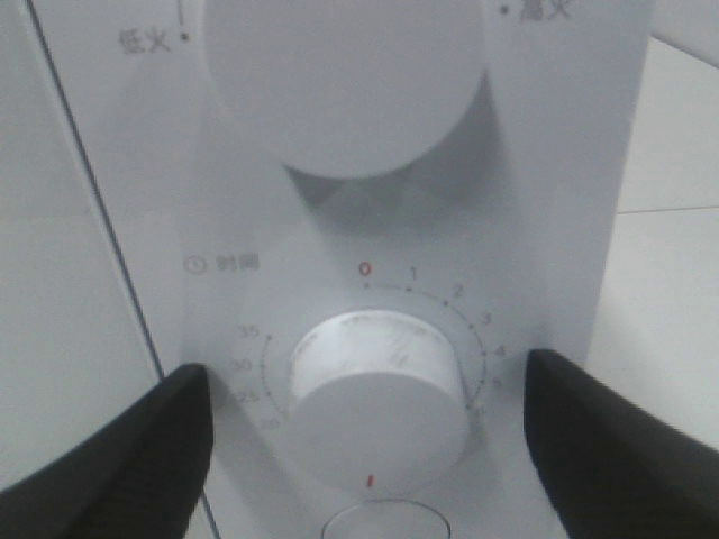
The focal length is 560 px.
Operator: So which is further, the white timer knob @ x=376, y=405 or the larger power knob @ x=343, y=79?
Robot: white timer knob
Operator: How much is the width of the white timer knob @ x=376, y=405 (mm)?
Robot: 34
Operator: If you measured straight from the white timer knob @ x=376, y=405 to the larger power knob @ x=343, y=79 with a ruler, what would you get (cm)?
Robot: 6.1
